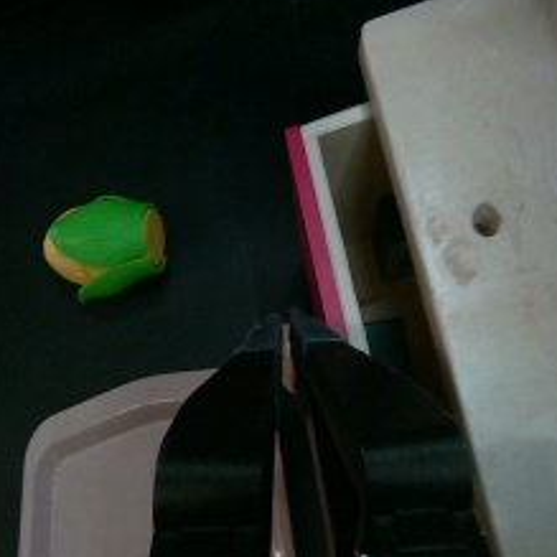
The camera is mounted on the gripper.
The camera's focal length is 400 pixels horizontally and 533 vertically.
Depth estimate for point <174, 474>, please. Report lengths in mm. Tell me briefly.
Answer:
Point <174, 474> sits about 71 mm away.
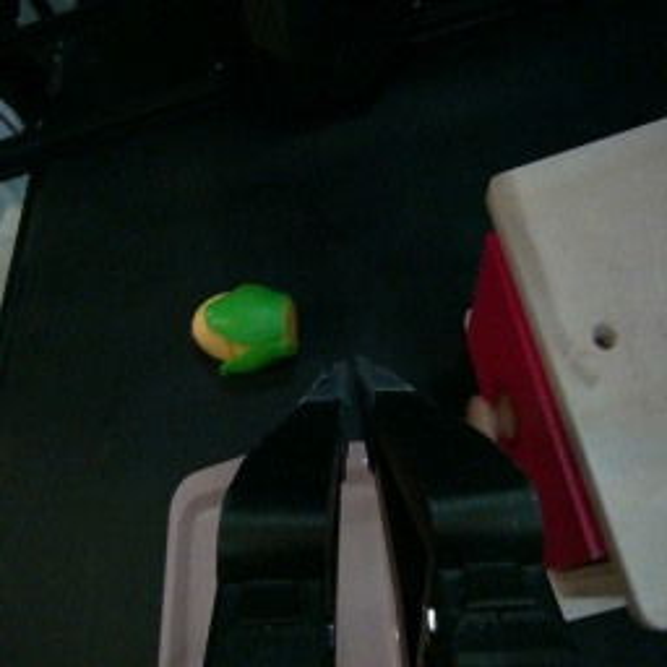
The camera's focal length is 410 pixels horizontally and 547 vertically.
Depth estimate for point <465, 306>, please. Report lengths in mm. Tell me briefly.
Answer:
Point <465, 306> sits about 289 mm away.
